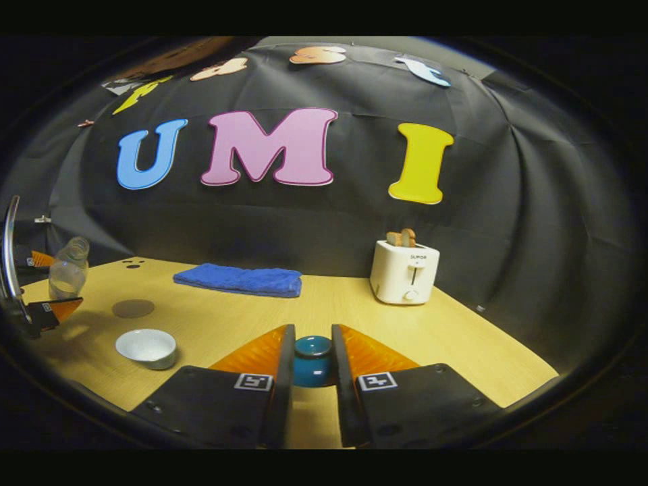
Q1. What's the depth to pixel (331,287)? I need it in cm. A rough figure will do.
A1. Looks like 57 cm.

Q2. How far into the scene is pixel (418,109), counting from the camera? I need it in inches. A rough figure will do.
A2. I'd estimate 20 in.

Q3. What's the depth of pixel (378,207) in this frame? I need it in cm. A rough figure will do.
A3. 59 cm from the camera.

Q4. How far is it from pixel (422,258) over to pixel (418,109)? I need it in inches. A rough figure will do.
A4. Best guess: 21 in.

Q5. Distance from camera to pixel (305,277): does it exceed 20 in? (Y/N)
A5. Y

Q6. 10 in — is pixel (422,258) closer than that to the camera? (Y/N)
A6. N

